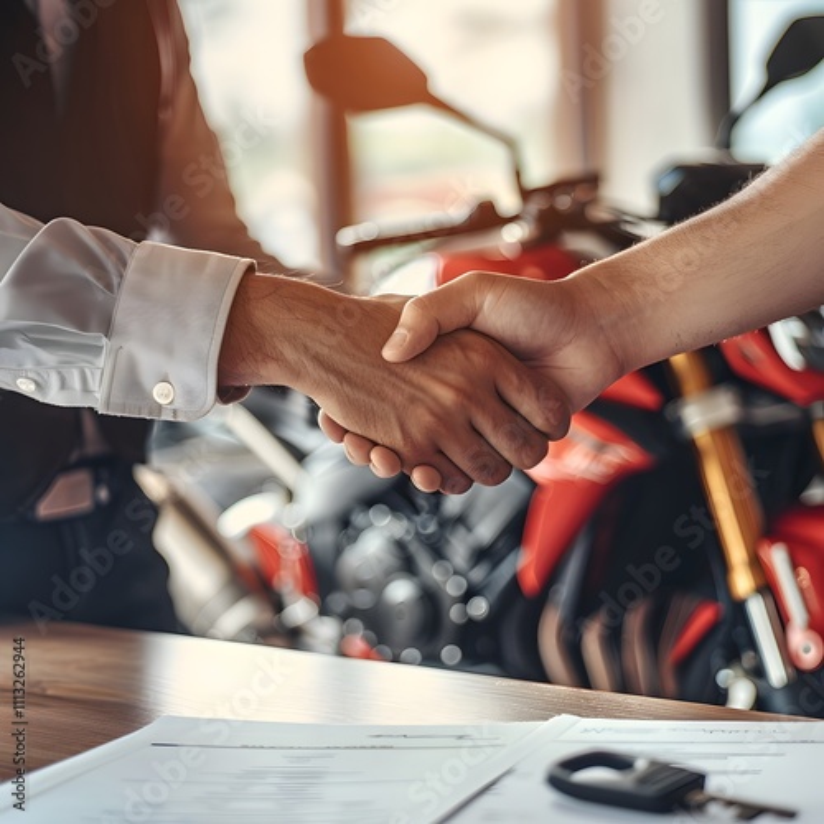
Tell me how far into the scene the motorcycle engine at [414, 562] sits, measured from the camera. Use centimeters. 213.2 centimeters
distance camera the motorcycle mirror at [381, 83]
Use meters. 2.219 meters
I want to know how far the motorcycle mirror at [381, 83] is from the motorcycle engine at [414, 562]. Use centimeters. 64.7 centimeters
